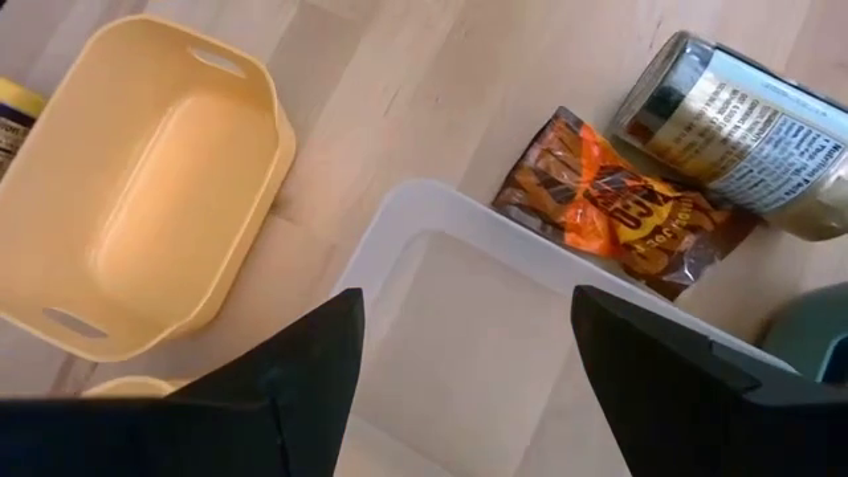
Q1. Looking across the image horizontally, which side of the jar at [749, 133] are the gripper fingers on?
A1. left

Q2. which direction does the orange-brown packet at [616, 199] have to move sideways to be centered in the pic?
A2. left

